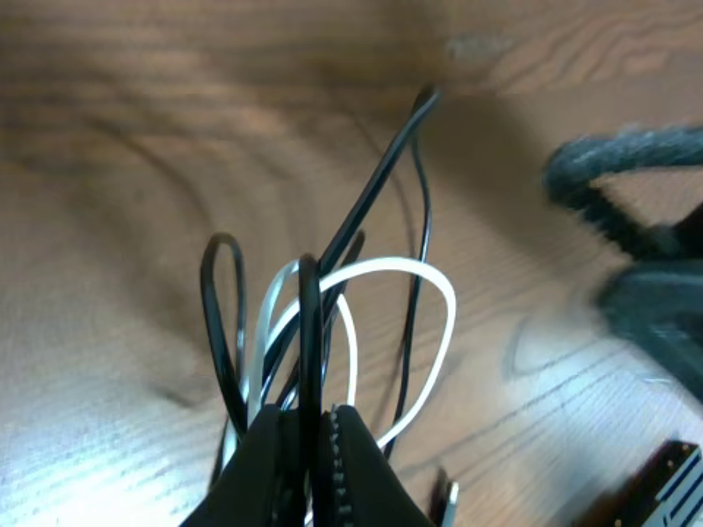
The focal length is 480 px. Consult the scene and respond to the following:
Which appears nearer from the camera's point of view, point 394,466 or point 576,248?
point 394,466

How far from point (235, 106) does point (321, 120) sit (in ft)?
0.193

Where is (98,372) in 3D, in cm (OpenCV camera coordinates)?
(-12.2, 5.3, 21.9)

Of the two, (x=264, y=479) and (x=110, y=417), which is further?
(x=110, y=417)

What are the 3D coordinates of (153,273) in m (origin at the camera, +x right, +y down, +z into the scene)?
(-0.102, 0.005, 0.237)

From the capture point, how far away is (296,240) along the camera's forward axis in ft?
0.942

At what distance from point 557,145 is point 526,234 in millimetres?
100

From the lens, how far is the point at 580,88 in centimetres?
48.1

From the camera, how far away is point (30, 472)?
19.9 cm

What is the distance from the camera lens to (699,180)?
24.27 inches

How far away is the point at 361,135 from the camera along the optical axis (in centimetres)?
32.2

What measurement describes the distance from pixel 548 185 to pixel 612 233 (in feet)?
0.104

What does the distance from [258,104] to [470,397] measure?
255mm

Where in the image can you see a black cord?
[369, 193]

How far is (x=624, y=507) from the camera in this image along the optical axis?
1.493ft

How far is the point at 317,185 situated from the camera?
0.980 feet

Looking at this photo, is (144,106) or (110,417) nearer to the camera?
(110,417)

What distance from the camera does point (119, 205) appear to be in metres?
0.230
